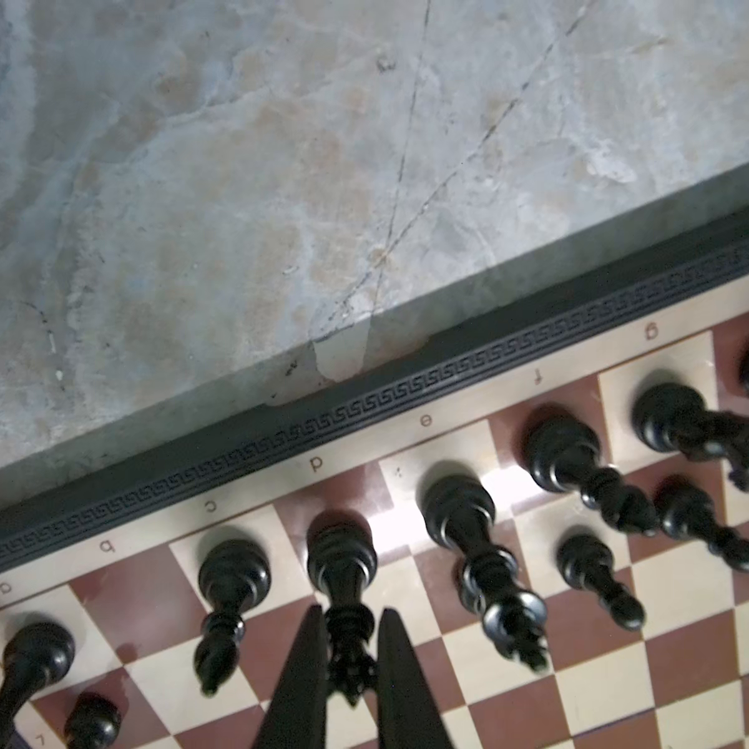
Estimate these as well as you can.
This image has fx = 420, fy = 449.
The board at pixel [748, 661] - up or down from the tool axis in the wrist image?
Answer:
down
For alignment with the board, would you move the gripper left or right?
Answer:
right
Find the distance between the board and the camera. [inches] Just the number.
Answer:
5.8
